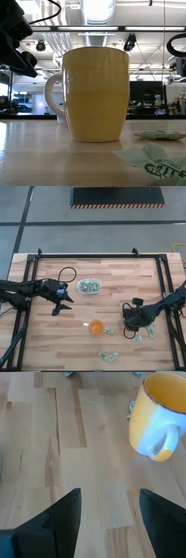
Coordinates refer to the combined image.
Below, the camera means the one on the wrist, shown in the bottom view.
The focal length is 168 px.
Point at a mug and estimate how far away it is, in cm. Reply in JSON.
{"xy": [164, 416], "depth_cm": 19.3}
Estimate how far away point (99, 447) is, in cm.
27.4
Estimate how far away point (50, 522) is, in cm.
6.4
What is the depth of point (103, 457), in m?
0.264
